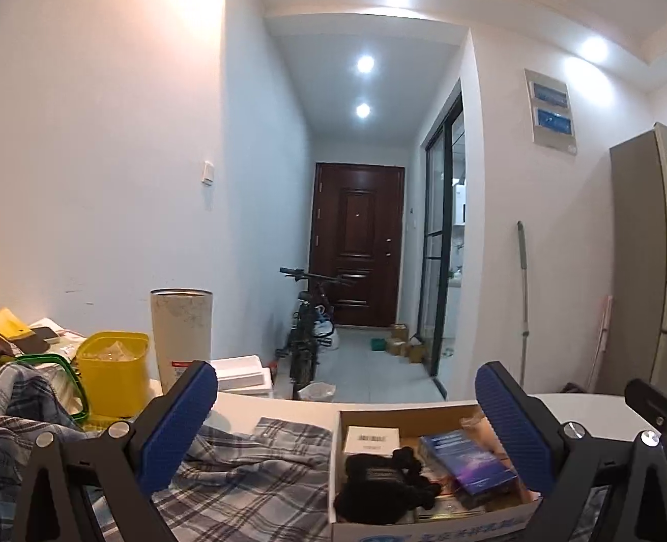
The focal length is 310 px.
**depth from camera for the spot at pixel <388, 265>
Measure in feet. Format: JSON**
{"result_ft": 13.6}

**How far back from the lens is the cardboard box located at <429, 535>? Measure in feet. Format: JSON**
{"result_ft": 0.5}

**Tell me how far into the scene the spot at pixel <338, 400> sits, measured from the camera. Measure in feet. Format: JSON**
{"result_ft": 6.6}

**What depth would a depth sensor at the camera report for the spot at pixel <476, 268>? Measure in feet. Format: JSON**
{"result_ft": 4.8}

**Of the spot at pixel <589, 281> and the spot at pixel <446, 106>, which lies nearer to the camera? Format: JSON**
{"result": "spot at pixel <589, 281>"}

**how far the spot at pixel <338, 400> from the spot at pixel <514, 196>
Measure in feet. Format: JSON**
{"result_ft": 5.5}

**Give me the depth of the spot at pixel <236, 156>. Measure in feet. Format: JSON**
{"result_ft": 4.9}

